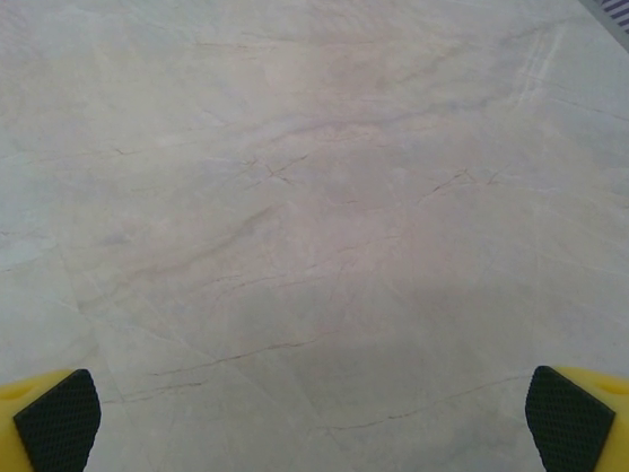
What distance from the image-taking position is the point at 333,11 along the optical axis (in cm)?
32.2

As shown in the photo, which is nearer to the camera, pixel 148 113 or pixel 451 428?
pixel 451 428

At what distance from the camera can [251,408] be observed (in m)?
0.163

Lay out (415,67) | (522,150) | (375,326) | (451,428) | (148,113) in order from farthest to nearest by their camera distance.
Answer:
(415,67)
(148,113)
(522,150)
(375,326)
(451,428)

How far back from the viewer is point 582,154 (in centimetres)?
23.6

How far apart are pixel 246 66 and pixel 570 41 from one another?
21.8 cm

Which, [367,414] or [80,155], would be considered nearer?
[367,414]

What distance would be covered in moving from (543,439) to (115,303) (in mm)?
163

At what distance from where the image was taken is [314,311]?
0.185 metres

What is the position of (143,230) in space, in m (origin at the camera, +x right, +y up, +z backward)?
(-0.081, 0.002, -0.209)

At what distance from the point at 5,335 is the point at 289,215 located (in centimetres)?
13.1

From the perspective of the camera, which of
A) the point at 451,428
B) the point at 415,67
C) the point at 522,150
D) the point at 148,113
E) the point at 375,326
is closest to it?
the point at 451,428

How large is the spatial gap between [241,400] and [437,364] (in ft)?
0.248

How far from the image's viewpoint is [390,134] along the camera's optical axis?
246 mm

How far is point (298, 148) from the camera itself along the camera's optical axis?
0.240m

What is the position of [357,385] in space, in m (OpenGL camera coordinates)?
(0.016, -0.056, -0.167)

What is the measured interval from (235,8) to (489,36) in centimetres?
18.5

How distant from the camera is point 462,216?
0.212 m

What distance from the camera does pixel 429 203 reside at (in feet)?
0.713

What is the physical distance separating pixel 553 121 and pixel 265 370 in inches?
8.24

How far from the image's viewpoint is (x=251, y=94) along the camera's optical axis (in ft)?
0.876

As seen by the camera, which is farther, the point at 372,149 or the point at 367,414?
the point at 372,149

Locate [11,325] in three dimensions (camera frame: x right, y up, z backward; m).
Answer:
(-0.126, -0.037, -0.182)
